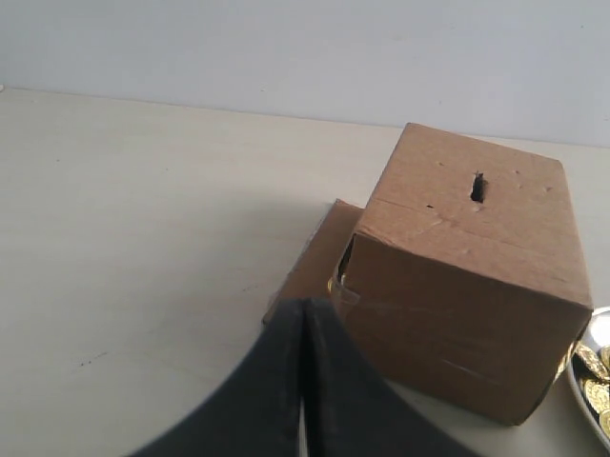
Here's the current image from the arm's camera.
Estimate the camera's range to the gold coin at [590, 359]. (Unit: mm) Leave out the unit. 343
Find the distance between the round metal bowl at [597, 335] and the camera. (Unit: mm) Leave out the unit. 373
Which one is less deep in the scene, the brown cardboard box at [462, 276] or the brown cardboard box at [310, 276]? brown cardboard box at [462, 276]
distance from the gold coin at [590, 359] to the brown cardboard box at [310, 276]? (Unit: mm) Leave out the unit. 216
